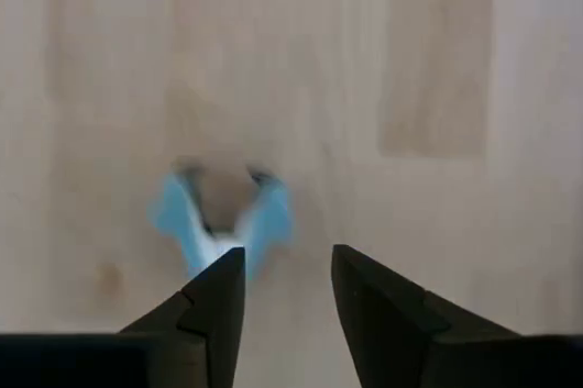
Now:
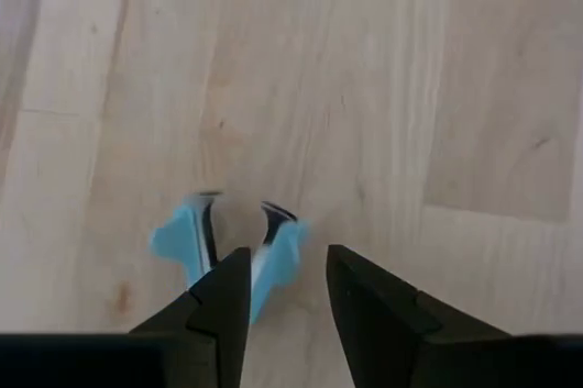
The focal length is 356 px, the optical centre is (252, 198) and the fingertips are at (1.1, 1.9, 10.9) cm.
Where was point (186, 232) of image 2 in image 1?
[179, 205]
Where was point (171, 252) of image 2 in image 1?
[166, 224]
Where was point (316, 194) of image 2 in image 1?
[286, 151]
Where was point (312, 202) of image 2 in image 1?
[282, 161]
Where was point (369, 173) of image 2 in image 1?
[327, 125]
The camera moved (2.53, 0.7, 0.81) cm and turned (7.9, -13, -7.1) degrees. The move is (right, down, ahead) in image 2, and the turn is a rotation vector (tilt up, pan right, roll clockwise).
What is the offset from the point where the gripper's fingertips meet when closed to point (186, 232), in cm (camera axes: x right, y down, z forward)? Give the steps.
Same point in image 1: (179, 205)
Lens distortion: small
Corrected for the turn = (179, 205) rotated by (-7.9, 13, 7.1) degrees = (257, 250)
Parallax in x = 257 - 186 = 71 px
Pixels from centre = 257 - 252 = 5 px
Depth = (focal length × move right - pixels from centre × move ahead) / parallax = (356 × 2.53 - 5 × 0.81) / 71 = (900.68 - 4.05) / 71 = 896.63 / 71 = 12.6 cm
Right of the camera = (x - centre x) × depth / focal length = (186 - 252) × 12.6 / 356 = -2.3 cm
Down from the camera = (y - centre y) × depth / focal length = (232 - 198) × 12.6 / 356 = 1.2 cm
Offset = (right, down, depth) - fingertips = (-2.3, 1.2, 12.6) - (1.1, 1.9, 10.9) = (-3.4, -0.7, 1.7) cm
Between the fingers? no
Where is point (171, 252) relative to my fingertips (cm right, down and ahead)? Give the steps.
Same point in image 1: (166, 224)
Lens distortion: small
Corrected for the turn = (166, 224) rotated by (-7.9, 13, 7.1) degrees = (242, 267)
Parallax in x = 242 - 171 = 71 px
Pixels from centre = 242 - 252 = -10 px
Depth = (focal length × move right - pixels from centre × move ahead) / parallax = (356 × 2.53 - (-10) × 0.81) / 71 = (900.68 - (-8.1)) / 71 = 908.78 / 71 = 12.8 cm
Right of the camera = (x - centre x) × depth / focal length = (171 - 252) × 12.8 / 356 = -2.9 cm
Down from the camera = (y - centre y) × depth / focal length = (252 - 198) × 12.8 / 356 = 1.9 cm
Offset = (right, down, depth) - fingertips = (-2.9, 1.9, 12.8) - (1.1, 1.9, 10.9) = (-4.0, 0.0, 1.9) cm
Between the fingers? no
